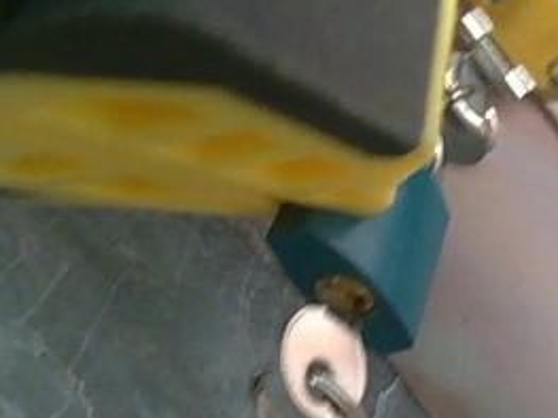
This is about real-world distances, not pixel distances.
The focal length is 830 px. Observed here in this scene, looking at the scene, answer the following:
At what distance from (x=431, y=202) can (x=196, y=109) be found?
0.056 m

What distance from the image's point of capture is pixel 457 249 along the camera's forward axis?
14.5 cm

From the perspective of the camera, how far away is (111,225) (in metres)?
0.158

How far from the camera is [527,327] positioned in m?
0.143

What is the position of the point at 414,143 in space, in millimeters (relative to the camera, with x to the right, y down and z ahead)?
(10, -5, 61)

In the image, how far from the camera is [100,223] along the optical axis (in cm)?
15.7

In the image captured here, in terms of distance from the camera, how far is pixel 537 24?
0.367ft

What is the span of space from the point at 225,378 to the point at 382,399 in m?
0.036

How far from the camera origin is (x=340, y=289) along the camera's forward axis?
97mm

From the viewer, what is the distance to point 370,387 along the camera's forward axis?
17.1 cm

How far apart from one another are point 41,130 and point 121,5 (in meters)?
0.020

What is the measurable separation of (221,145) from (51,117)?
12mm

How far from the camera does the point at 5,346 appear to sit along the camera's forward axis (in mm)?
140

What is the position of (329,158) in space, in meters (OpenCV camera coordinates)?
(0.004, -0.004, 0.063)

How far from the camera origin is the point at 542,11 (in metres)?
0.111

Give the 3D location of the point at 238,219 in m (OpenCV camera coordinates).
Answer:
(-0.008, 0.002, 0.173)

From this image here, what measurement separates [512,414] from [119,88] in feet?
0.429
